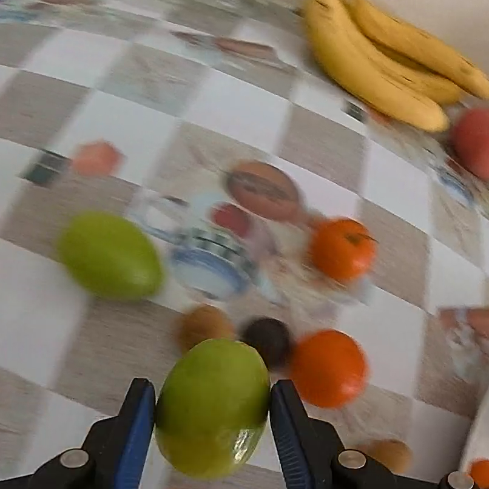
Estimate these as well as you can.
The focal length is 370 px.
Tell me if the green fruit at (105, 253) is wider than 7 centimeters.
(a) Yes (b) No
(b) No
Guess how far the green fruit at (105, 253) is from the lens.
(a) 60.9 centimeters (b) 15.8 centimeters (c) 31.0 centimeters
(b) 15.8 centimeters
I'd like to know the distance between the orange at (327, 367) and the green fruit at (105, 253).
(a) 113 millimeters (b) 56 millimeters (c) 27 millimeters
(a) 113 millimeters
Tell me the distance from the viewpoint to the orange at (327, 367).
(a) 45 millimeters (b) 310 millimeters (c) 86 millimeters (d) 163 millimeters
(d) 163 millimeters
